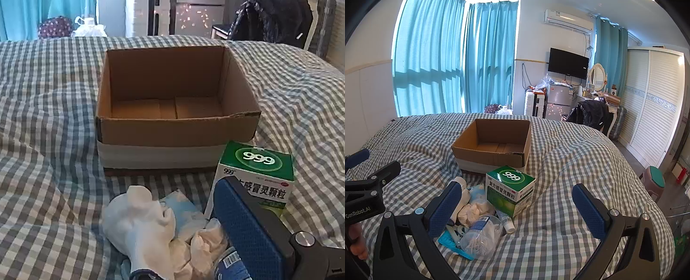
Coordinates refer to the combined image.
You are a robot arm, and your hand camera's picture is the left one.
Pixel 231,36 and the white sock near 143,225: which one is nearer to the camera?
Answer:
I'd say the white sock near 143,225.
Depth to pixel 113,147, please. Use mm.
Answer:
375 millimetres from the camera.
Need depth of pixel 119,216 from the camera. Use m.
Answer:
I'd estimate 0.310 metres.
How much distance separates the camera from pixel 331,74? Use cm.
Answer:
Somewhere near 63.2 centimetres.
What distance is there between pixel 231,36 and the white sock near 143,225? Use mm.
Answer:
Around 1336 millimetres.
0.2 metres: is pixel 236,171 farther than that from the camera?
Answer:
yes
